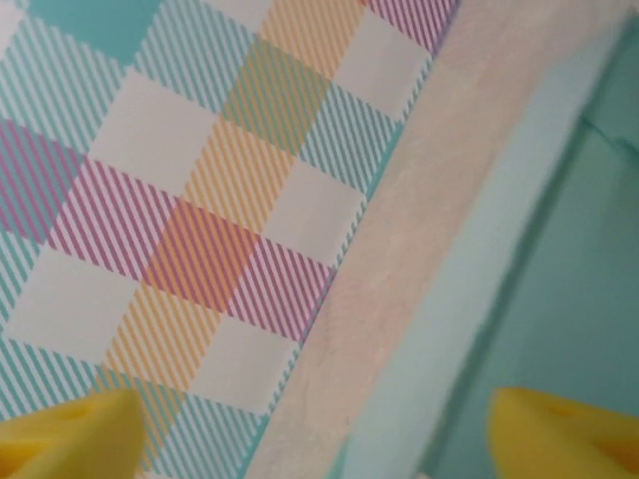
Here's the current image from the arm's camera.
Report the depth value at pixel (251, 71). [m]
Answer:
Its depth is about 0.449 meters.
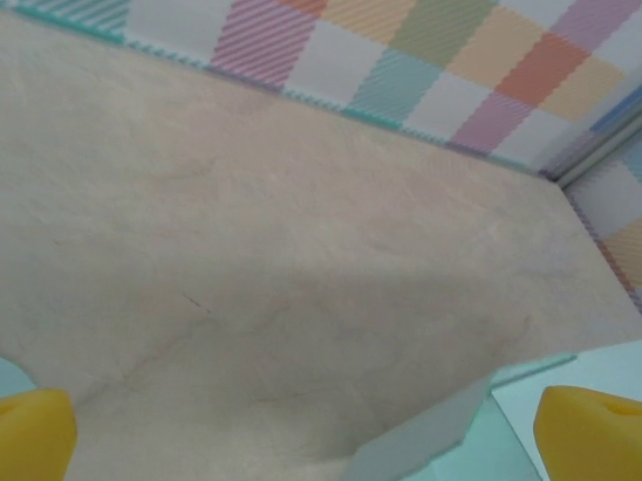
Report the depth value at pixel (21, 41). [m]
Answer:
Its depth is about 0.354 meters.
